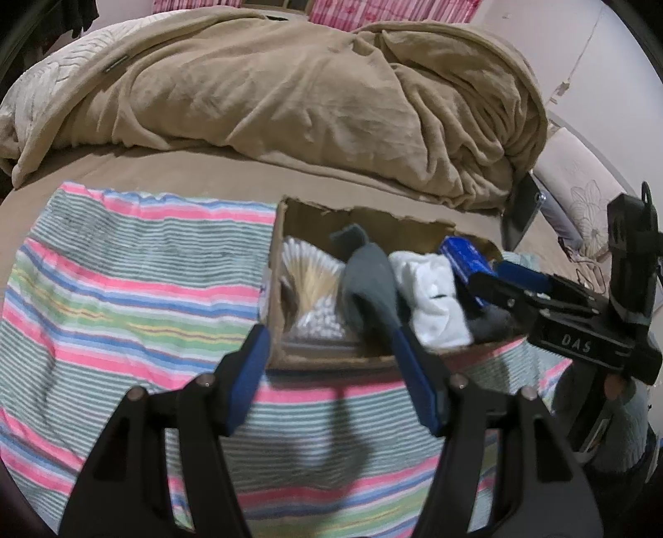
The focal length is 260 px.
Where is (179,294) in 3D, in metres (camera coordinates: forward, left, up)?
(0.198, 0.134, -0.023)

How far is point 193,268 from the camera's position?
213 millimetres

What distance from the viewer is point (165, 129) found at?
288 millimetres

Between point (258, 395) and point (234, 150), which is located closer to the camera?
point (258, 395)

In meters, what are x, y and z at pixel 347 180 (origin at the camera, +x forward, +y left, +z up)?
(0.404, -0.028, 0.146)

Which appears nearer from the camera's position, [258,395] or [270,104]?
[258,395]

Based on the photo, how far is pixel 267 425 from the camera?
0.504 ft

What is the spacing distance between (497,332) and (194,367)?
244 mm

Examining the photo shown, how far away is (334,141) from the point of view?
35.6 cm

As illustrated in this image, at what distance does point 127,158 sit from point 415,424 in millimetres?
510

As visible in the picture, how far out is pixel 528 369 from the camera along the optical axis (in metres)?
0.249

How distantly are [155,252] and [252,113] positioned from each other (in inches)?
9.11

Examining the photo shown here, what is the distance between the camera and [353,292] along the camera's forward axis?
15.4cm

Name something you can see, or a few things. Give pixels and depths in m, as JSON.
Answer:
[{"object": "open cardboard box", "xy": [278, 231], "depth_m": 0.172}, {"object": "phone-like slab", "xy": [521, 214], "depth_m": 0.465}, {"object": "white cloth", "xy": [431, 297], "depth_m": 0.178}, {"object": "blue tissue pack", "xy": [463, 256], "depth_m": 0.202}, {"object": "striped towel", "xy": [124, 297], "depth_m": 0.175}, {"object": "grey sock", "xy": [368, 281], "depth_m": 0.160}]

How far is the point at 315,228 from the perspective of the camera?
8.51 inches

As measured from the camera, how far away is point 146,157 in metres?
0.295

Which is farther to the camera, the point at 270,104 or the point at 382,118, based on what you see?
the point at 382,118

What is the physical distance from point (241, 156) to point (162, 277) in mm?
245
